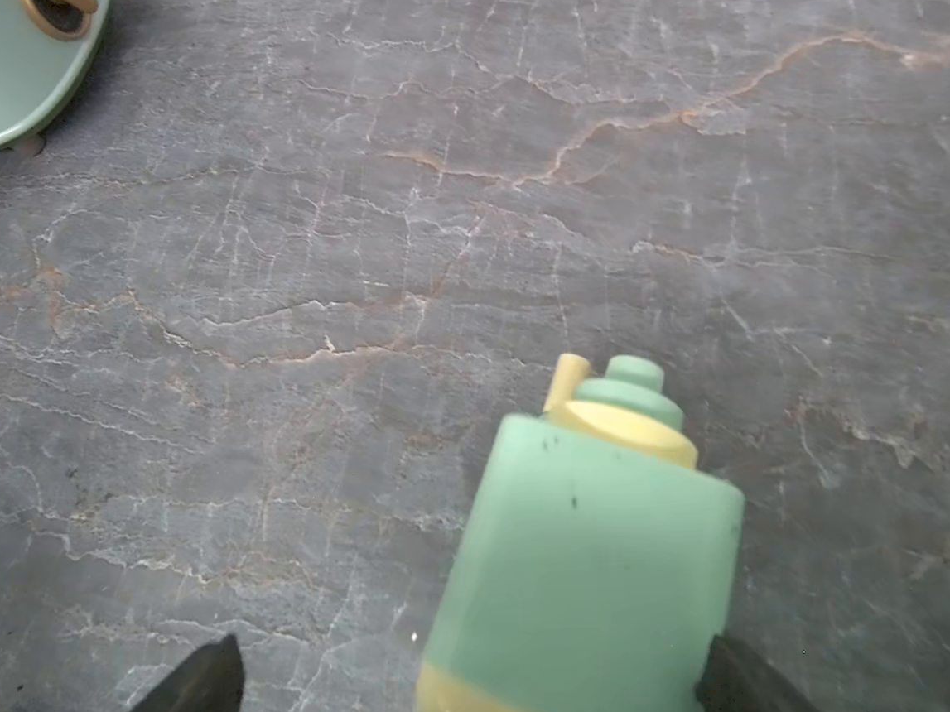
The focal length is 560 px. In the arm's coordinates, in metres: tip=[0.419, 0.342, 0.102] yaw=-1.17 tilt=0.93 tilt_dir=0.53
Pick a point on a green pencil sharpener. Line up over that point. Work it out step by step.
Green pencil sharpener: at (584, 597)
Going straight down, the gripper lands at: (484, 666)
Error right in the image ≈ 0.019 m
Error up in the image ≈ 0.011 m
Image right, in the arm's axes = (cos(yaw), sin(yaw)) = (cos(-1.17), sin(-1.17)) = (0.390, -0.921)
Image up, in the arm's axes = (-sin(yaw), cos(yaw)) = (0.921, 0.390)
Move = error right × image right + error up × image up = 0.019 × (0.390, -0.921) + 0.011 × (0.921, 0.390) = (0.018, -0.013) m
New position = tip + move = (0.419, 0.342) + (0.018, -0.013) = (0.437, 0.329) m
Distance to move = √(0.018² + (-0.013)²) = 0.022 m
Lined up to begin with (within 0.02 m)? 0.022 ≥ 0.02, so no
